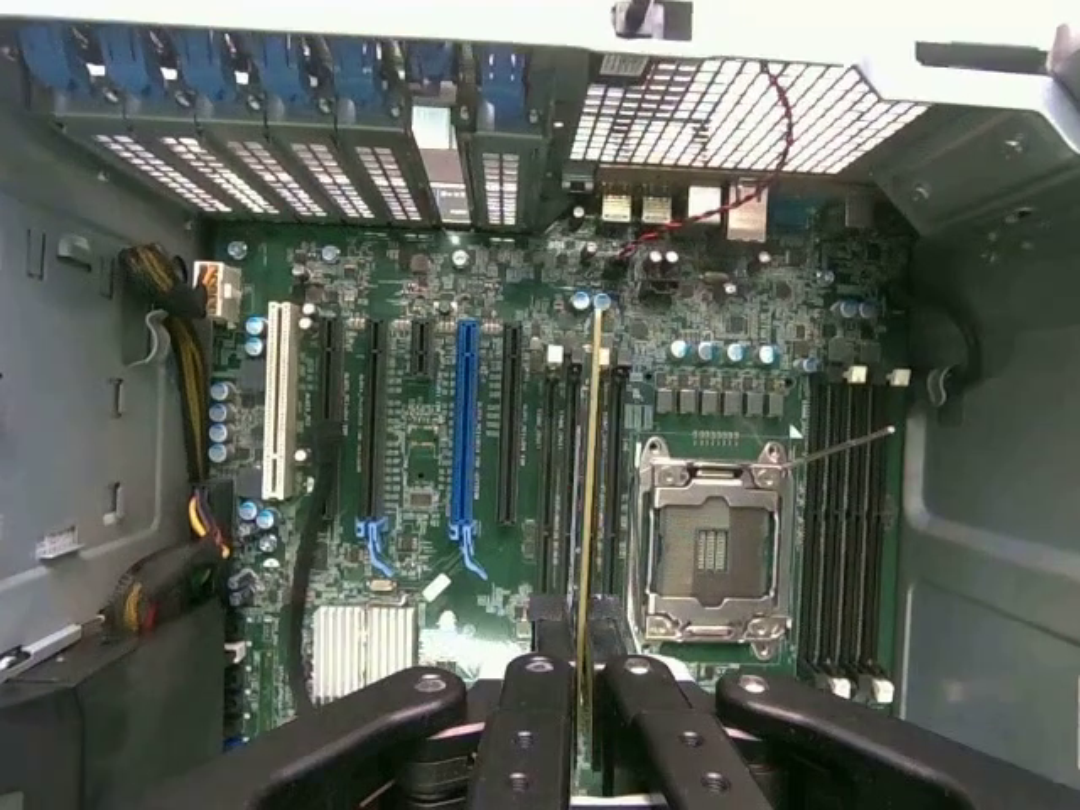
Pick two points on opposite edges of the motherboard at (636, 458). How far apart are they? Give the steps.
True size ~ 31.1 cm
Edges: (233, 480), (900, 444)
Size in the image = sqrt((900 - 233)**2 + (480 - 444)**2) = 668 px
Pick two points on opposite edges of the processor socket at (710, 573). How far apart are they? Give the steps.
True size ~ 8.4 cm
Edges: (707, 641), (715, 461)
Size in the image = sqrt((715 - 707)**2 + (641 - 461)**2) = 180 px
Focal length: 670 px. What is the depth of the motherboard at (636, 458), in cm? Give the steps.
Distance from the camera = focal length * true size / size in the image = 670 * 31.1 / 668 = 31.2 cm
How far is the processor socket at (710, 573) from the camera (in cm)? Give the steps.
Distance from the camera = focal length * true size / size in the image = 670 * 8.4 / 180 = 31.3 cm
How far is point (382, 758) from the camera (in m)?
0.091
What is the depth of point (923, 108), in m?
0.207
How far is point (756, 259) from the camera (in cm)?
30.9
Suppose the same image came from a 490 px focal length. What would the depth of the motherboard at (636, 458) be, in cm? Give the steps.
Distance from the camera = focal length * true size / size in the image = 490 * 31.1 / 668 = 22.8 cm
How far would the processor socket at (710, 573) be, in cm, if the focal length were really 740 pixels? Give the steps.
Distance from the camera = focal length * true size / size in the image = 740 * 8.4 / 180 = 34.5 cm
